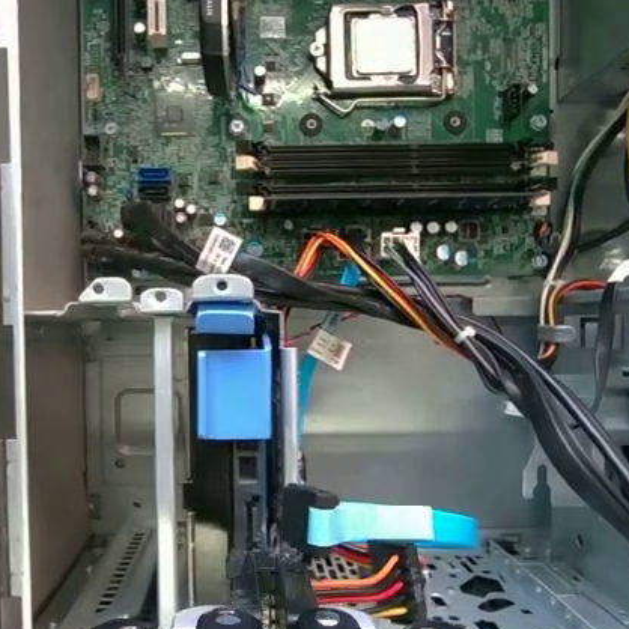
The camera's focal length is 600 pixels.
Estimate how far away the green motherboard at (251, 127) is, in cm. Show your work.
Physical size ~ 24.0 cm
Endpoints: (85, 127), (548, 127)
Size in pixels = 548 - 85 = 463 px
Depth = focal length * physical size / size in pixels = 600 * 24.0 / 463 = 31.1 cm
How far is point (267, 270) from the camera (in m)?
0.243
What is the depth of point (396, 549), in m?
0.179
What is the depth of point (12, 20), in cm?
16.2
